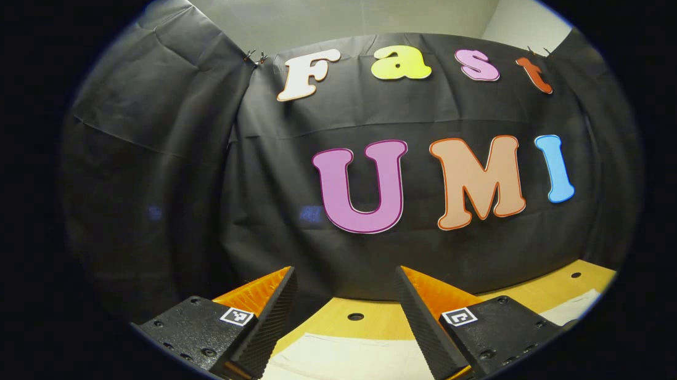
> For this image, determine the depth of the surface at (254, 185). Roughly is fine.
26 in.
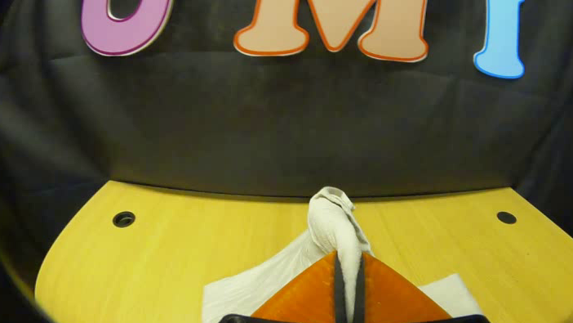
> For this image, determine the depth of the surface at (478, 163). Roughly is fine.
20 in.
